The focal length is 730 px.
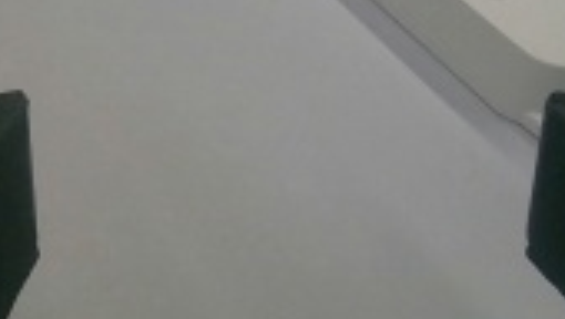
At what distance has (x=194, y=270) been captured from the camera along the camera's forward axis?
0.710ft

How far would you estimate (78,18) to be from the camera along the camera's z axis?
0.889ft

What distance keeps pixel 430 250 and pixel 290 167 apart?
0.051 m

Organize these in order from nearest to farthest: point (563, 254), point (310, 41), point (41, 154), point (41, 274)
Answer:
point (563, 254) < point (41, 274) < point (41, 154) < point (310, 41)

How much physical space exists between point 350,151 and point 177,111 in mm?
61

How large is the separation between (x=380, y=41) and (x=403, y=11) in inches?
0.59

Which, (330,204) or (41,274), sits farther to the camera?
(330,204)

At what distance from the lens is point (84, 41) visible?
264 mm

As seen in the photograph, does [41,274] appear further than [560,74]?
No

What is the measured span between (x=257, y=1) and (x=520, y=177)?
0.390 feet

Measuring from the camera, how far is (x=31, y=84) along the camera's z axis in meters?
0.248

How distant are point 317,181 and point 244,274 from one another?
43 mm

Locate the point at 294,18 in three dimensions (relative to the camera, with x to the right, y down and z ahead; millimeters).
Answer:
(4, -57, 287)

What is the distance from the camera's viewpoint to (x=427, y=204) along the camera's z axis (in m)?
0.243

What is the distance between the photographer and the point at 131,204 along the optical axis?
22.6 centimetres

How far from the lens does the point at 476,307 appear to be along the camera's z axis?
22.4cm

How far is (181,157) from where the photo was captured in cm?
23.9

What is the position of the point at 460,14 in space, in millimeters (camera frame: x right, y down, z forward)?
(63, -52, 263)

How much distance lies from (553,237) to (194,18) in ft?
0.668

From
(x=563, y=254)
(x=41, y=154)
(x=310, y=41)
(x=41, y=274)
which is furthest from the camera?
(x=310, y=41)

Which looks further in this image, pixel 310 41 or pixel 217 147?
pixel 310 41

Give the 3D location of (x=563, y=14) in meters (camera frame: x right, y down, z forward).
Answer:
(0.097, -0.051, 0.259)

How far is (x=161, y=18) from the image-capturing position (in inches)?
10.92
